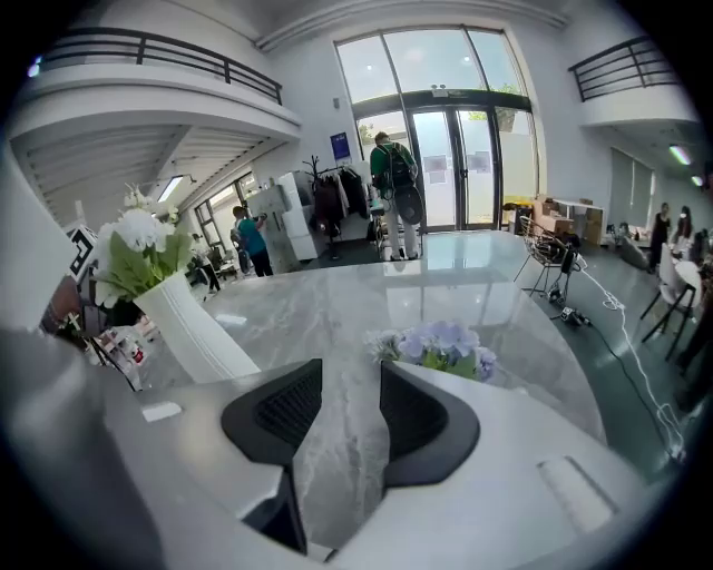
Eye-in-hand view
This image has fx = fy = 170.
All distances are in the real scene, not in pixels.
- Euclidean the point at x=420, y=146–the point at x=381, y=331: 3.5 metres.
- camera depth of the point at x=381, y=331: 0.3 metres.
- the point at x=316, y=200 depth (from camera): 2.4 metres.
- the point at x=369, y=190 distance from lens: 2.8 metres.
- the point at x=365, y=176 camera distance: 2.6 metres.
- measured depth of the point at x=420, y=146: 2.5 metres.
